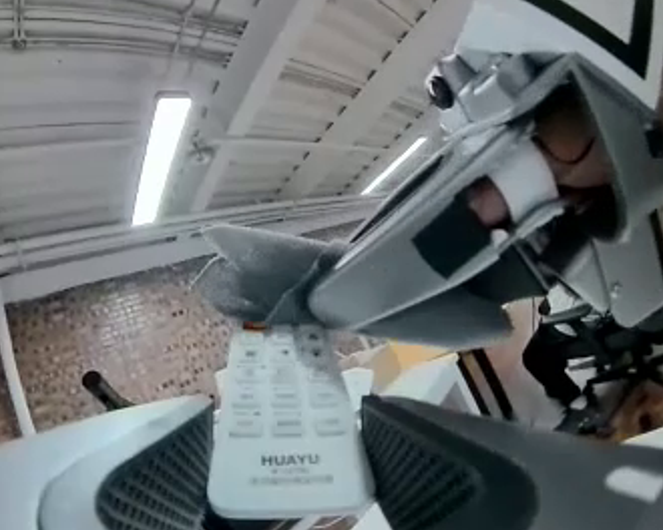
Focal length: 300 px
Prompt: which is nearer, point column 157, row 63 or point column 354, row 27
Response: point column 157, row 63

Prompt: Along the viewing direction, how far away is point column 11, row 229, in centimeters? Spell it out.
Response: one hundred seventy-three centimetres

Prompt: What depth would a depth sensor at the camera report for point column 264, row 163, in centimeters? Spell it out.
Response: three hundred nineteen centimetres

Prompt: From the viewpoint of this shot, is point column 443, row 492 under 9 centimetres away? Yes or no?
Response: yes

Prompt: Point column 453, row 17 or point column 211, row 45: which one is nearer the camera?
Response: point column 211, row 45

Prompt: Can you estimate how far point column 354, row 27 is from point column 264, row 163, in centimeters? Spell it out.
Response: one hundred sixty-eight centimetres

